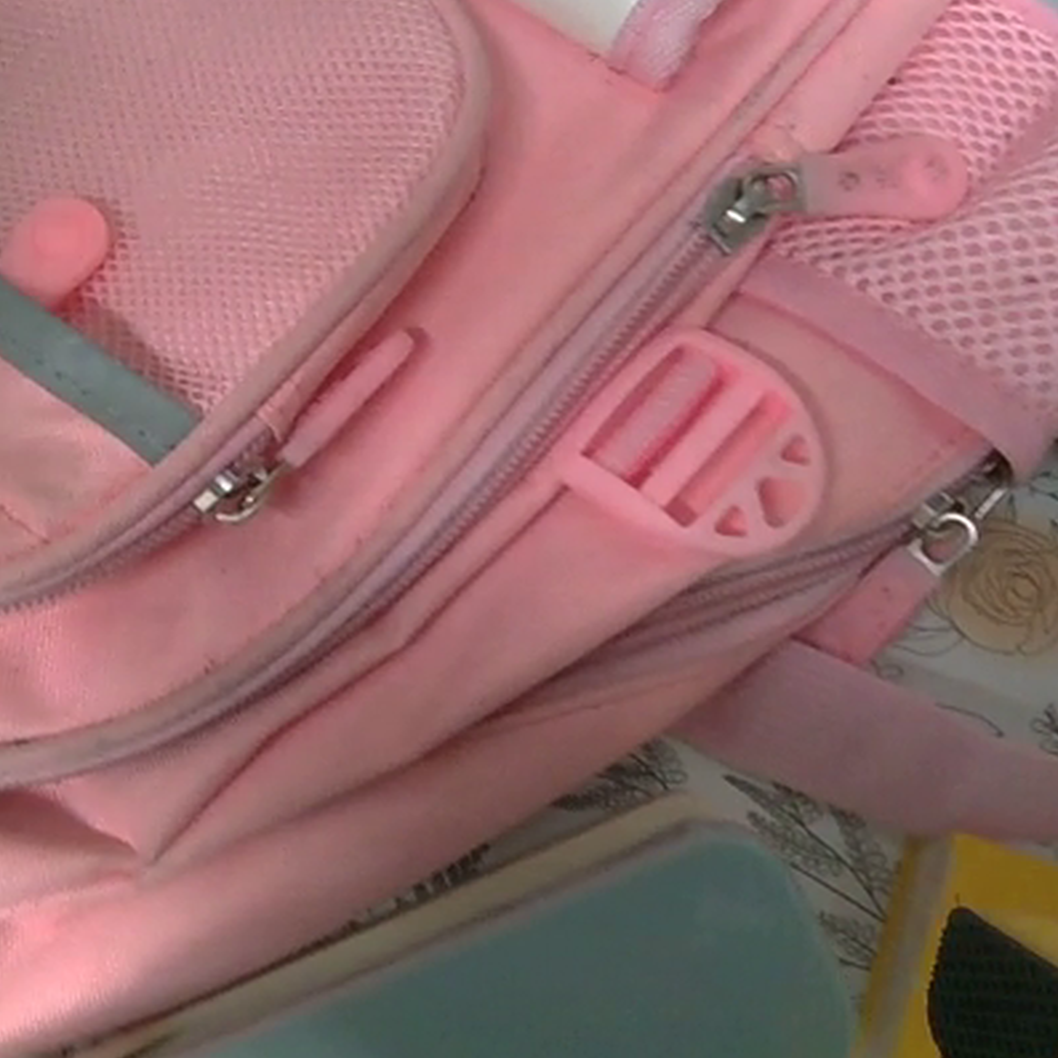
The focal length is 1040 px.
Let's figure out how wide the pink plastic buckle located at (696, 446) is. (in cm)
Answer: 3.7 centimetres, roughly.
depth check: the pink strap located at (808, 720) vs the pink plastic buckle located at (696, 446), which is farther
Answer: The pink strap, by depth.
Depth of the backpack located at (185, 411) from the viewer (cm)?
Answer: I'd say 15.0 centimetres.
